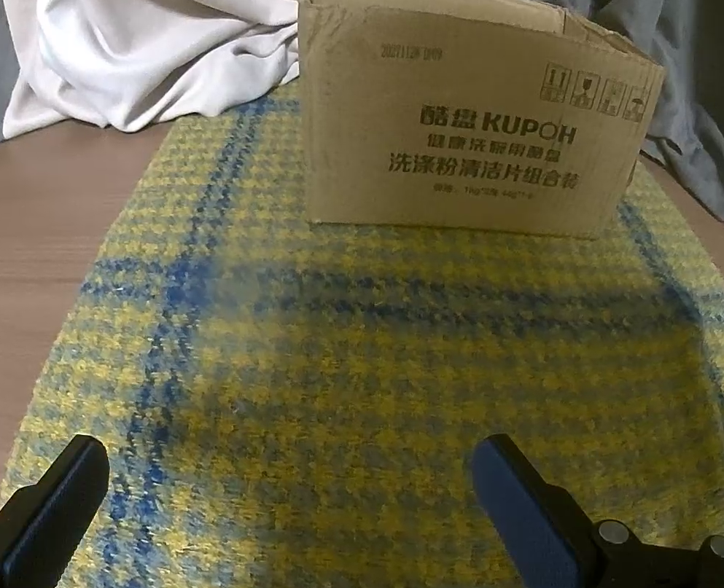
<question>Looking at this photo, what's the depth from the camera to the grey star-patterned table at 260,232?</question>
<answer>Not visible.</answer>
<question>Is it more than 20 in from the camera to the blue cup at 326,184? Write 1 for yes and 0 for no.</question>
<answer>No blue cup visible.</answer>
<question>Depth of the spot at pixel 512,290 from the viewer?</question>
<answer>Approximately 10.9 in.</answer>
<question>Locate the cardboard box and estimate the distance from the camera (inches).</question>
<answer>471,108, 9.5 in</answer>
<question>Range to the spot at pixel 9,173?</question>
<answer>Approximately 14.5 in.</answer>
